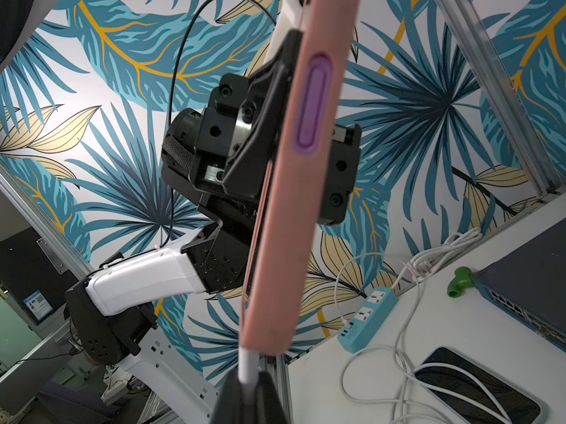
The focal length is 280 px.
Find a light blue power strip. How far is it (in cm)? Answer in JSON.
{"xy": [354, 337], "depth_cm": 59.3}
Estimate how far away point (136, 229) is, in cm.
72.6
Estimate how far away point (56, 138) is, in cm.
68.2
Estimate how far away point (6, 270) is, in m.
0.739
